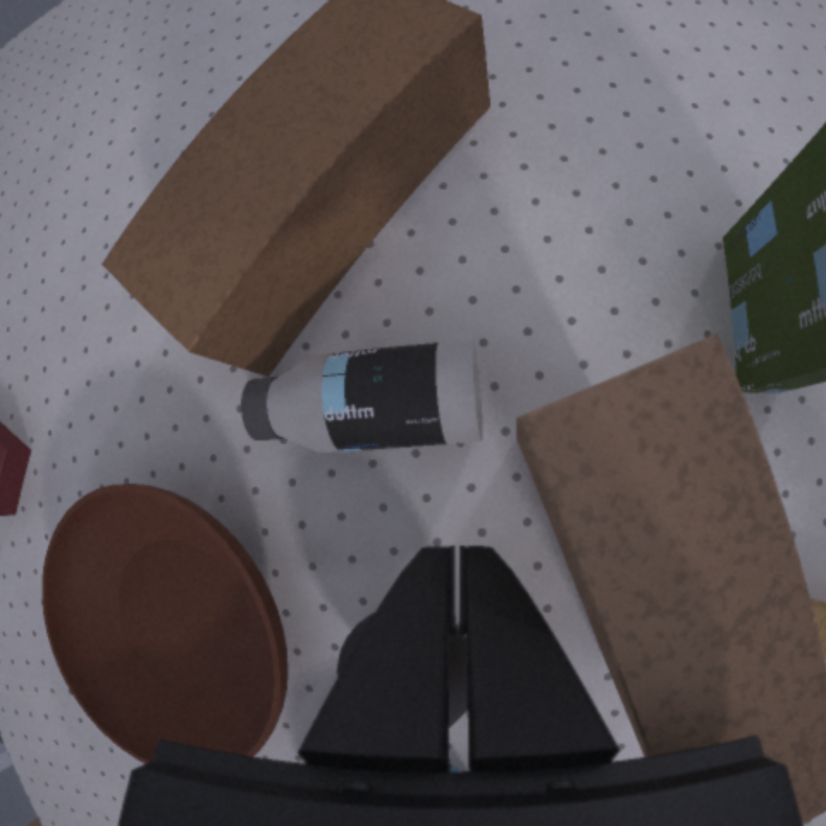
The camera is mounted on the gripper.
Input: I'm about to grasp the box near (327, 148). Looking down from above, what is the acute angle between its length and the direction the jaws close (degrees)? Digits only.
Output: 52
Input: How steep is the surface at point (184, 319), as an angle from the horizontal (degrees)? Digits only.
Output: 0
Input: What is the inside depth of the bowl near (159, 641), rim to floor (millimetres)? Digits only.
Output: 38
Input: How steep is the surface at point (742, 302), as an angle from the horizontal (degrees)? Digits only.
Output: 90
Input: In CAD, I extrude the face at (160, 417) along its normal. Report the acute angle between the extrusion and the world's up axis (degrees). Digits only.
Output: 0
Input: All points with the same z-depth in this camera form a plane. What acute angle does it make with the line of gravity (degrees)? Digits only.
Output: 78
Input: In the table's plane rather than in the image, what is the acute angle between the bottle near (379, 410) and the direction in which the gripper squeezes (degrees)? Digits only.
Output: 4
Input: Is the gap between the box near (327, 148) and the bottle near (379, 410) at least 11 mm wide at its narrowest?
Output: No.
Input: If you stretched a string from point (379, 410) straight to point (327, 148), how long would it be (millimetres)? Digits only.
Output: 111
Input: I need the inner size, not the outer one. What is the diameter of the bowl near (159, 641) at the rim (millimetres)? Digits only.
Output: 157
